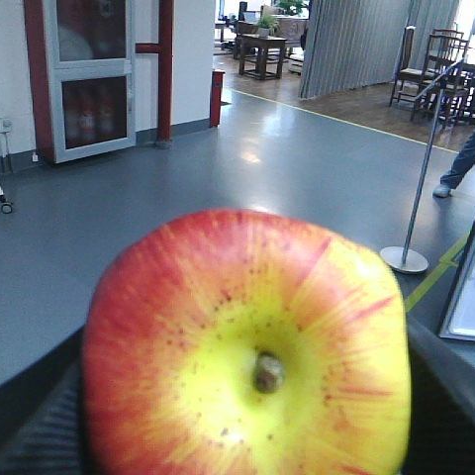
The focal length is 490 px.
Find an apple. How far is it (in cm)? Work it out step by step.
Pixel: (245, 346)
Edges: (83, 342), (406, 342)
Size in pixels = 406 - 83 = 323 px
Real size ≈ 6.0 cm
Depth = focal length × real size / size in pixels = 490 × 6.0 / 323 = 9.1 cm
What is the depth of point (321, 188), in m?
3.79
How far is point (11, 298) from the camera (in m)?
2.18
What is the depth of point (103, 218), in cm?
295.5
